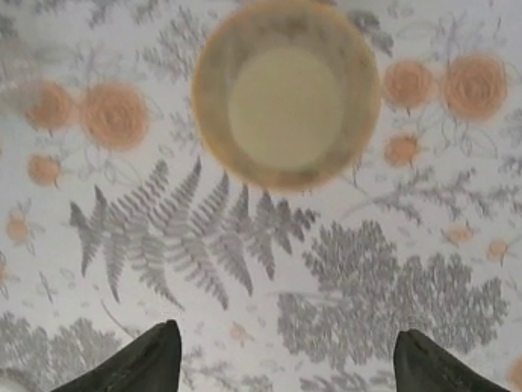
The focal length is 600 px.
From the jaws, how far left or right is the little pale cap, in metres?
That's 0.001 m left.

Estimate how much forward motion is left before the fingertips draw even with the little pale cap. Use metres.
0.065 m from the fingertips.

